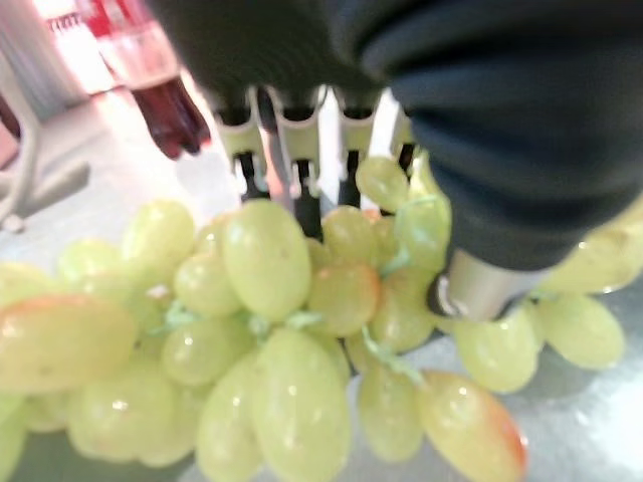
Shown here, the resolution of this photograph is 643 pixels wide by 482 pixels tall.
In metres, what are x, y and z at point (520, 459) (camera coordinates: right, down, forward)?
(0.056, 0.057, 0.091)

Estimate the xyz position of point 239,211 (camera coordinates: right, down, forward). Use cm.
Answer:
(-2.7, -1.5, 9.5)

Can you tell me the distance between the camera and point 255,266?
0.287 feet

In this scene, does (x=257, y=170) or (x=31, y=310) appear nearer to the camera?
(x=31, y=310)

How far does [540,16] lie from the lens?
0.04m

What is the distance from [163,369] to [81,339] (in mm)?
27

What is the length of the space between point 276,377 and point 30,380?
0.07 m

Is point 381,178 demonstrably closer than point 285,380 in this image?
No

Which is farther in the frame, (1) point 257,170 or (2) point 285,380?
(1) point 257,170

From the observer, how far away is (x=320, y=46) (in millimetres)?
70

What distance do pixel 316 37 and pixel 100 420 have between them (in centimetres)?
12.2

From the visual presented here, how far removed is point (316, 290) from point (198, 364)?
4.7cm

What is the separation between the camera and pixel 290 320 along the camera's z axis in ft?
0.32

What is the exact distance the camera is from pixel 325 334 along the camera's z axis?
10.4 centimetres

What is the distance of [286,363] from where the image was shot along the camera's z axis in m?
0.09

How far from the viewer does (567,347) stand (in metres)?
0.12

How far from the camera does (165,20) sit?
6.7 cm

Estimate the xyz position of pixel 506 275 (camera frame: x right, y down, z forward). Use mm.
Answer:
(38, 3, 67)

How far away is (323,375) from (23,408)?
10.4 centimetres

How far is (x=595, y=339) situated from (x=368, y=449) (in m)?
0.09

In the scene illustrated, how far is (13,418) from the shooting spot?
0.11 m
